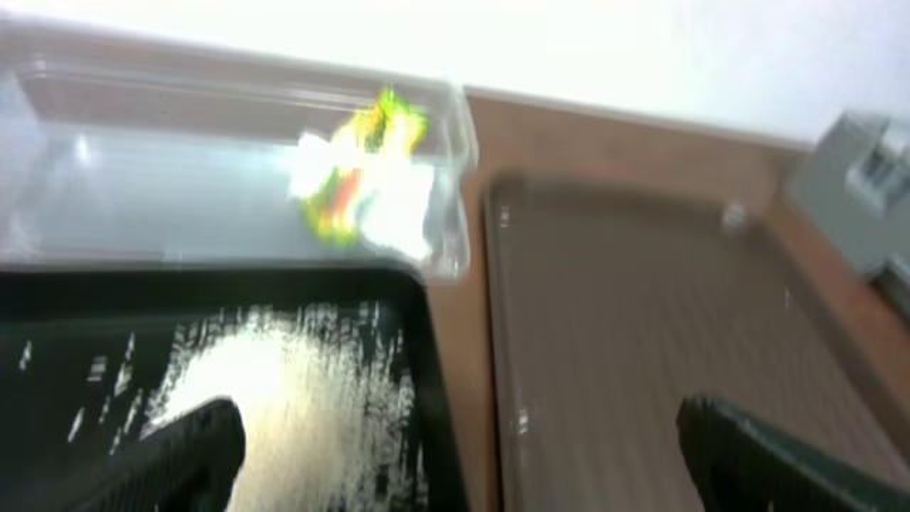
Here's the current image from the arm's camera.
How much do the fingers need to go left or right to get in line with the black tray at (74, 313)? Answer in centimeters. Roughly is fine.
Left 23 cm

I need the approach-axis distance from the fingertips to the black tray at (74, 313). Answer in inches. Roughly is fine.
~6 in

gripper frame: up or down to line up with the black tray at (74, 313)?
Down

